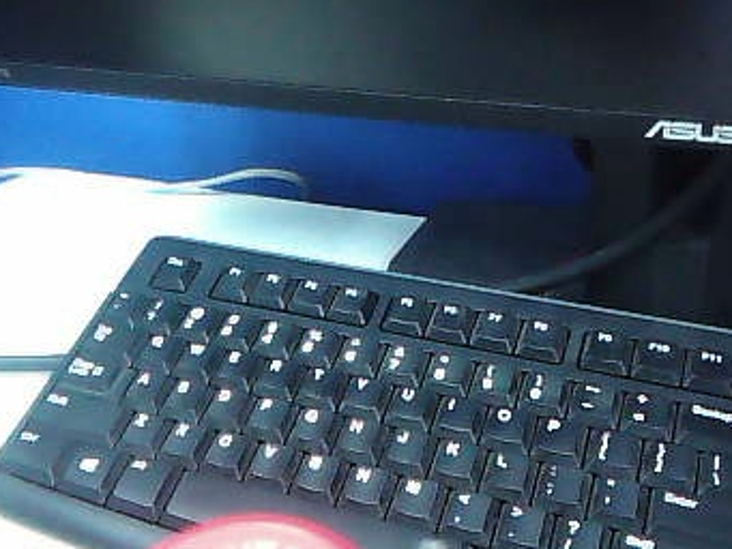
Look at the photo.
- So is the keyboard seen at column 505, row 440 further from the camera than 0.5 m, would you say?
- no
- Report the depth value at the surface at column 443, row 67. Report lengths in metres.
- 0.331 m
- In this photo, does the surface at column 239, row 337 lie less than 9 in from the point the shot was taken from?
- no
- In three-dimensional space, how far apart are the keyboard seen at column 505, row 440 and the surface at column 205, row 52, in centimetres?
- 18.2 cm
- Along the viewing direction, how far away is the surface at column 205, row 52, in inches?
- 14.0 in
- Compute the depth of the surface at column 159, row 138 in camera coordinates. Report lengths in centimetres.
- 56.1 cm
